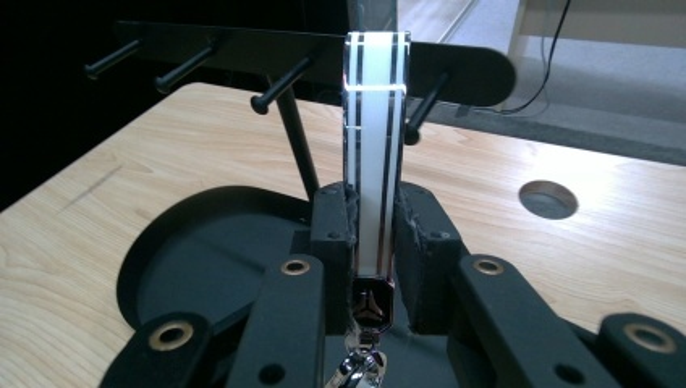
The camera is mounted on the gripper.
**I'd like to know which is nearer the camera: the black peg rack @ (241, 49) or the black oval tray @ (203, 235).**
The black peg rack.

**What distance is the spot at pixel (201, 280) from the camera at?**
30.4 cm.

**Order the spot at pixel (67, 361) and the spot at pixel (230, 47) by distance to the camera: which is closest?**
The spot at pixel (230, 47).

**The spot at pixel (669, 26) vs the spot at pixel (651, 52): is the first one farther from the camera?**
Nope.

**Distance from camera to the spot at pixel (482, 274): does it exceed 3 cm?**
Yep.

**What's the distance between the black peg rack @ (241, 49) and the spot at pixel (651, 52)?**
217.9 cm.

